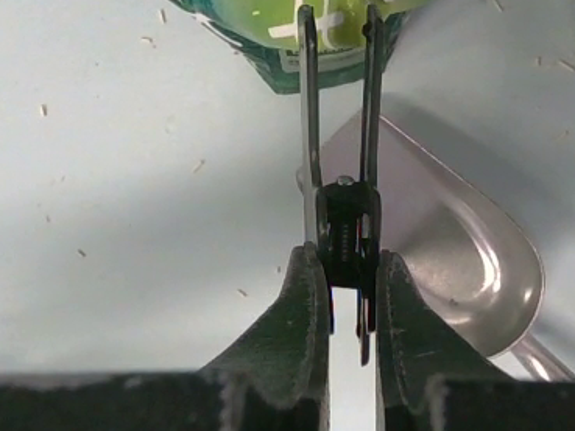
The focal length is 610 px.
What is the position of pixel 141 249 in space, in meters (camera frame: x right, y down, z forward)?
(-0.082, 0.019, 0.356)

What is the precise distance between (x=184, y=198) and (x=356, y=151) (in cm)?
10.1

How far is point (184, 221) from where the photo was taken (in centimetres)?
35.0

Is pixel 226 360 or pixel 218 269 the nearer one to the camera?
pixel 226 360

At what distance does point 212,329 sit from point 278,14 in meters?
0.22

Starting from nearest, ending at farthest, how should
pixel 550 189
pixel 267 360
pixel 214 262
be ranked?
1. pixel 267 360
2. pixel 550 189
3. pixel 214 262

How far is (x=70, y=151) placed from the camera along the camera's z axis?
353mm

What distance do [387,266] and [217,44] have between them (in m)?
0.24

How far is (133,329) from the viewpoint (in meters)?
0.36

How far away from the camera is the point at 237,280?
352 mm

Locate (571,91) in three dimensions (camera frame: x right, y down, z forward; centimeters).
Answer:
(15.4, -6.8, 31.3)

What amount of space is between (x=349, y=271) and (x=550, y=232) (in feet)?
0.78

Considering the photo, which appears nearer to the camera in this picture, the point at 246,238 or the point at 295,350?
the point at 295,350

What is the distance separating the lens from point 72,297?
1.198 ft

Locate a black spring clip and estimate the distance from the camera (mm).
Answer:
[348,229], 135 mm

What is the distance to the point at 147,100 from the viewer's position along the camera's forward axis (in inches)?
13.50

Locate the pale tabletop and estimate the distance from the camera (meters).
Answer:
(92, 162), 0.352 meters

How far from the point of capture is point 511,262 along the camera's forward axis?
1.017 ft

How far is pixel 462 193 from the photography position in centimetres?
31.8
